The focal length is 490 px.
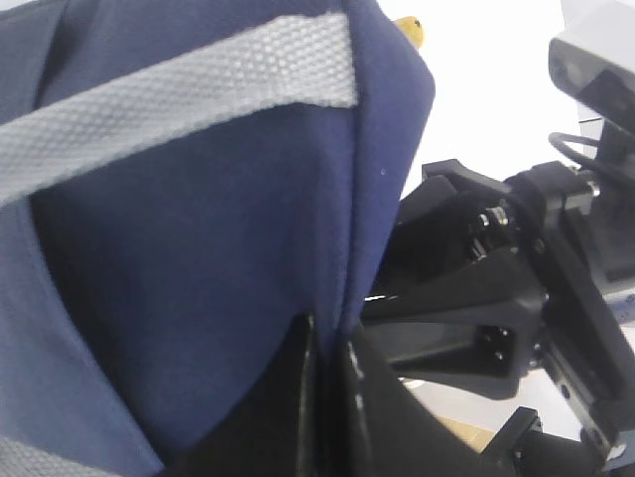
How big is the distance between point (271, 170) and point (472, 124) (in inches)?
20.40

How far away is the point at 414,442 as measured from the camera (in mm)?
68

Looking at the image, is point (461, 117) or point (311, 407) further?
point (461, 117)

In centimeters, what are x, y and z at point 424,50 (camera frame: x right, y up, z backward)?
(11.4, 18.3, -52.4)

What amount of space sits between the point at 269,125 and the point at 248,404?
61 mm

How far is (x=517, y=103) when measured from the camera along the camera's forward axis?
0.667m

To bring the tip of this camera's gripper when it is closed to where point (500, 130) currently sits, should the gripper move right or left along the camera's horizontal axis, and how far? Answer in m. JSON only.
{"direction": "right", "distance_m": 0.233}

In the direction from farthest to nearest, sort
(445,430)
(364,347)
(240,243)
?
1. (240,243)
2. (364,347)
3. (445,430)

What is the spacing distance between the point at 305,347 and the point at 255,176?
0.141 feet

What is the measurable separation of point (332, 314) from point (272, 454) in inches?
1.78

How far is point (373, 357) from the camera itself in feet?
0.310

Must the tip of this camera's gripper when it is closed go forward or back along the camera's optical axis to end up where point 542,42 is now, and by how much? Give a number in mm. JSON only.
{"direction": "forward", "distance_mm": 609}

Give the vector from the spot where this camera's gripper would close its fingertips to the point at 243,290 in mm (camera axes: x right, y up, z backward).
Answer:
(-22, 14, -9)

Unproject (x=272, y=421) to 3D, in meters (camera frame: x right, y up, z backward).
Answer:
(-0.007, -0.030, -0.074)

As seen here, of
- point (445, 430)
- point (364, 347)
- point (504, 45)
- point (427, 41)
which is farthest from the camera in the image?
point (504, 45)

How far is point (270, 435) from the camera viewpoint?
0.070 meters

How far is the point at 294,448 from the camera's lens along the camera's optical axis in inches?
2.61

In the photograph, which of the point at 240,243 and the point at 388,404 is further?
the point at 240,243

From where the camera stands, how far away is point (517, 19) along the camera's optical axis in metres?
0.677

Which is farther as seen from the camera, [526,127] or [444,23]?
[526,127]

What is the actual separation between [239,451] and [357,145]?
0.215 feet

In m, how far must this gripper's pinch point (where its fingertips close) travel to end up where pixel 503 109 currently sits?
0.597

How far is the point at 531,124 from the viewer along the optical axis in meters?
0.693

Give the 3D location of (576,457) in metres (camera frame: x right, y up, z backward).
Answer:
(0.275, -0.249, -0.522)

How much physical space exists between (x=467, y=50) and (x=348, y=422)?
1.925 ft

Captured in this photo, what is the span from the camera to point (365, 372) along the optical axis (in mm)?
89

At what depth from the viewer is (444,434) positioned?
71 mm
